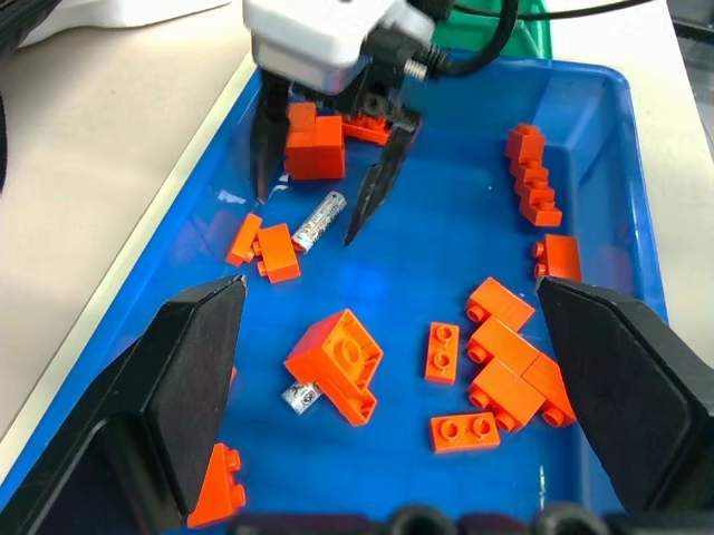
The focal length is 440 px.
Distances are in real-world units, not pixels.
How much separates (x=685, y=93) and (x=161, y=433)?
451 millimetres

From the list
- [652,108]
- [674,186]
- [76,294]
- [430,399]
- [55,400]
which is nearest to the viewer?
[55,400]

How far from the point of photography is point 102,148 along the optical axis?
31.8cm

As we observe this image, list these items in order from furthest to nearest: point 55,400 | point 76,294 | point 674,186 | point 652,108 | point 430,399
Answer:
point 652,108 > point 674,186 > point 76,294 > point 430,399 > point 55,400

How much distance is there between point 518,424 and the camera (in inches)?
7.72

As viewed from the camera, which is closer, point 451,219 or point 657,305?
point 657,305

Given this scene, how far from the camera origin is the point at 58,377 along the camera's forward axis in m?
0.225

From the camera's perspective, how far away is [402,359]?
0.225 m

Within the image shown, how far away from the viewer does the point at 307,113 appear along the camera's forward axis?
0.931 ft

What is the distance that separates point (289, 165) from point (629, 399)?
9.62 inches

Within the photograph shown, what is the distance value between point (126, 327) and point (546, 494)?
0.638 ft

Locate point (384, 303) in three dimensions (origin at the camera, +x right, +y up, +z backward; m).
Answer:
(0.015, -0.019, -0.242)

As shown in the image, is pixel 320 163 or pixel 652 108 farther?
pixel 652 108

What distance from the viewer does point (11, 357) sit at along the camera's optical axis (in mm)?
232

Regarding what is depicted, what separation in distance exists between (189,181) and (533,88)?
8.83 inches

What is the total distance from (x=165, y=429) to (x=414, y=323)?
18.4 cm

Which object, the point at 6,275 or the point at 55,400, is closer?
the point at 55,400

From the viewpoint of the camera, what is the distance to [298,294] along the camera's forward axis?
24.6cm

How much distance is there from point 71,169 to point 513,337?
0.309 m

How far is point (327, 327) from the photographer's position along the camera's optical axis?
0.203 metres

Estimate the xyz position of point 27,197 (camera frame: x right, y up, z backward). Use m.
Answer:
(-0.222, 0.049, -0.292)

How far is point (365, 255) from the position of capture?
259 mm

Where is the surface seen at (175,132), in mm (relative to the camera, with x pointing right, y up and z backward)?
(-136, 103, -327)
